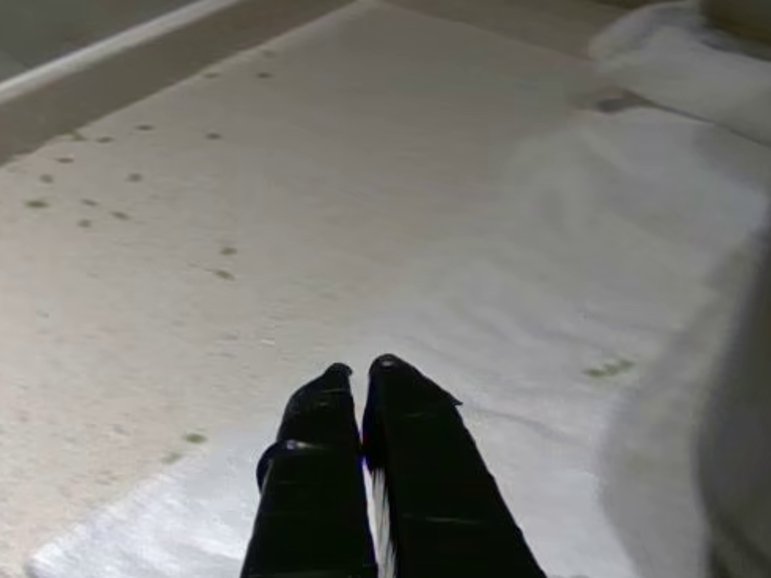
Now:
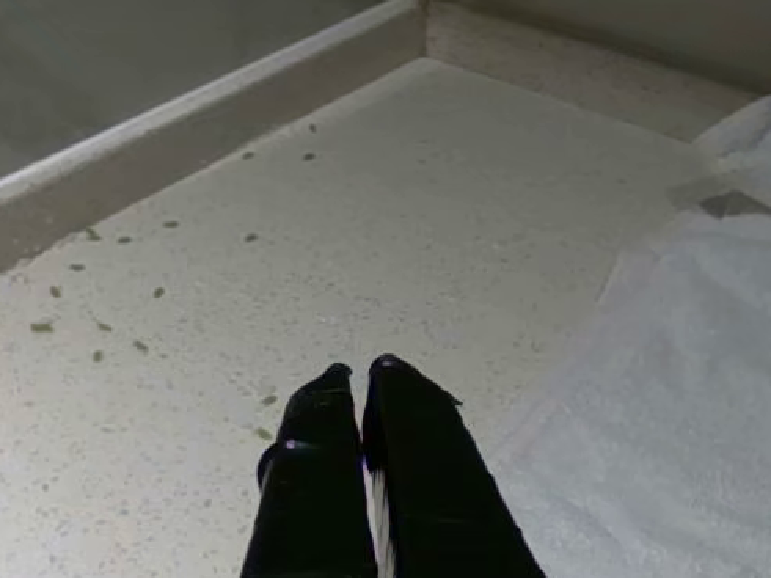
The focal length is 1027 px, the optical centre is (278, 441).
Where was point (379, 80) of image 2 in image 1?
[325, 16]
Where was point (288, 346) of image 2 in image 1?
[244, 213]
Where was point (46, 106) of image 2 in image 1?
[35, 22]
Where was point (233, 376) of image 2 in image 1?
[198, 235]
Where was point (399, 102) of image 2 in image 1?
[342, 33]
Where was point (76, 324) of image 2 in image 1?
[65, 201]
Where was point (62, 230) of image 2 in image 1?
[51, 131]
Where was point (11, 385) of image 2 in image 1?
[12, 246]
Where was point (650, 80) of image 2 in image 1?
[557, 8]
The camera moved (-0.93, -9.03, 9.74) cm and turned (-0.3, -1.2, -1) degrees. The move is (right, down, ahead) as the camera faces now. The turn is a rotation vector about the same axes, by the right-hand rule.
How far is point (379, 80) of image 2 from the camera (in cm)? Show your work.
Same point in image 1: (325, 16)
Lens distortion: small
Corrected for the turn = (325, 16) rotated by (0.3, 1.2, 1) degrees = (354, 10)
Disparity in y = 10 − 80 = -70 px
Pixels from centre = 10 − 441 = -431 px
Depth = (focal length × move down − pixels from centre × move ahead) / disparity = (1027 × (-9.03) − (-431) × 9.74) / (-70) = (-9273.81 − (-4197.94)) / (-70) = -5075.87 / (-70) = 72.5 cm
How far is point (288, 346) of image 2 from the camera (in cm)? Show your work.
Same point in image 1: (244, 213)
Lens distortion: small
Corrected for the turn = (244, 213) rotated by (0.3, 1.2, 1) degrees = (270, 207)
Disparity in y = 207 − 346 = -139 px
Pixels from centre = 207 − 441 = -234 px
Depth = (focal length × move down − pixels from centre × move ahead) / disparity = (1027 × (-9.03) − (-234) × 9.74) / (-139) = (-9273.81 − (-2279.16)) / (-139) = -6994.65 / (-139) = 50.3 cm
